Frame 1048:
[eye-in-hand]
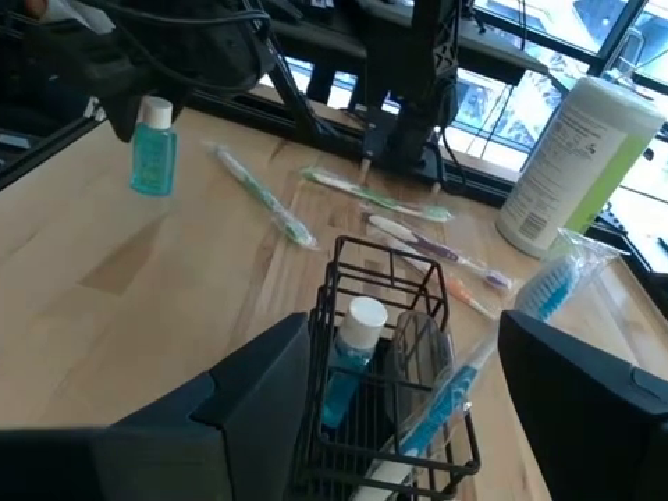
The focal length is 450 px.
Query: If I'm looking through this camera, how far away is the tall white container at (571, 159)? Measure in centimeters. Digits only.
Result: 50.7
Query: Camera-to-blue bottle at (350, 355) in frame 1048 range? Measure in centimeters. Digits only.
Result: 25.6
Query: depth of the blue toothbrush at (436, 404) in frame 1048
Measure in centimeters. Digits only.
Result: 20.9
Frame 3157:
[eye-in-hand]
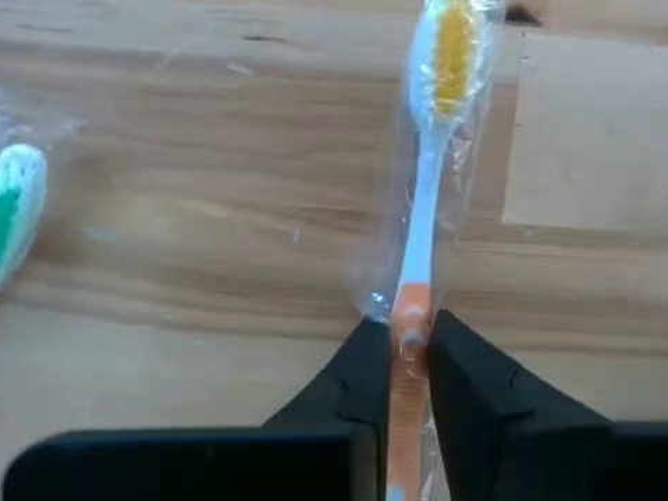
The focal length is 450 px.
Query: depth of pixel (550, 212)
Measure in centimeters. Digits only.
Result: 10.0
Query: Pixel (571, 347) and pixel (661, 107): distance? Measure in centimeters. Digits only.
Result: 5.9
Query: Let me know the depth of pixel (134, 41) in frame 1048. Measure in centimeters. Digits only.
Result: 30.8
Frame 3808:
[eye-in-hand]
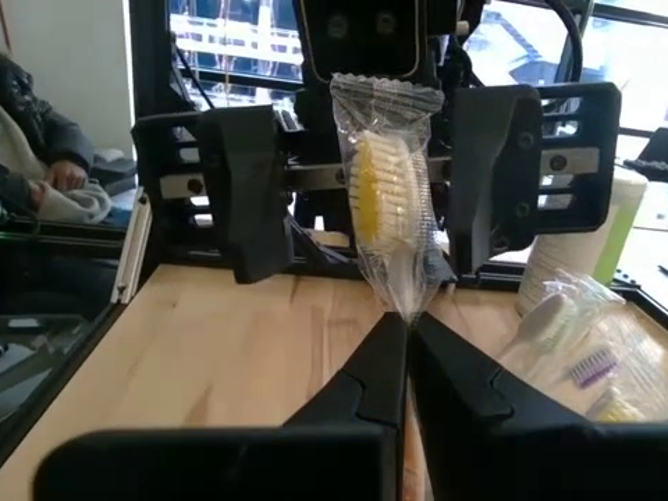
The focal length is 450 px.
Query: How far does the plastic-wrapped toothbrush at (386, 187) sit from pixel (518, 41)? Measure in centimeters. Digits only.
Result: 376.9
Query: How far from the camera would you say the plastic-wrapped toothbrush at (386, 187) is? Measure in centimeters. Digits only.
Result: 10.6
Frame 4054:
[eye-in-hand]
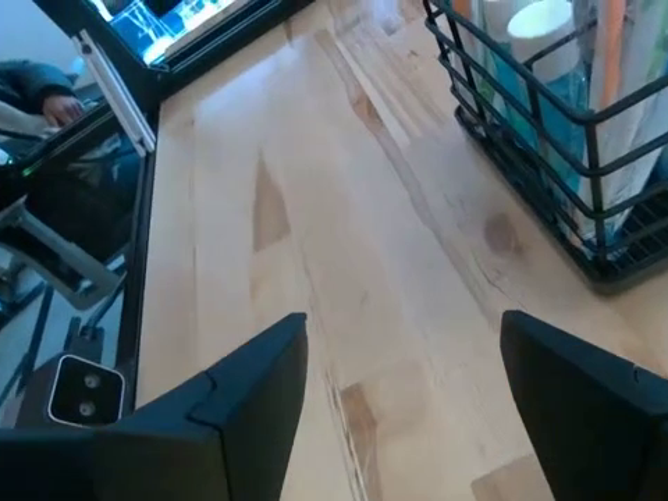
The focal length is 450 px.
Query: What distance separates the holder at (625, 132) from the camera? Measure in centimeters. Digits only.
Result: 13.4
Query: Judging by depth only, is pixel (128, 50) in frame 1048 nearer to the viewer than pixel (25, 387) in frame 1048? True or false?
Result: False.
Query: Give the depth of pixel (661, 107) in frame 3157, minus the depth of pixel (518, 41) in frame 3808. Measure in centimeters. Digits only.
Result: -316.2
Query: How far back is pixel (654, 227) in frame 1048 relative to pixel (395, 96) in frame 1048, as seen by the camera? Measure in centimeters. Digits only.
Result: 270.1
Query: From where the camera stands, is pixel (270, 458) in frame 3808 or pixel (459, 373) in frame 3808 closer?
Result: pixel (270, 458) in frame 3808
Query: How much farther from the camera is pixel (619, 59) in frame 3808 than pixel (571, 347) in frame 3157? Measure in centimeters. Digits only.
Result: 314.1
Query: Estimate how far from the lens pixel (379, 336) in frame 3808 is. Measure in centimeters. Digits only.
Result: 8.9
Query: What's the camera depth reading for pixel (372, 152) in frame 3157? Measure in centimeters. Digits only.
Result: 9.9
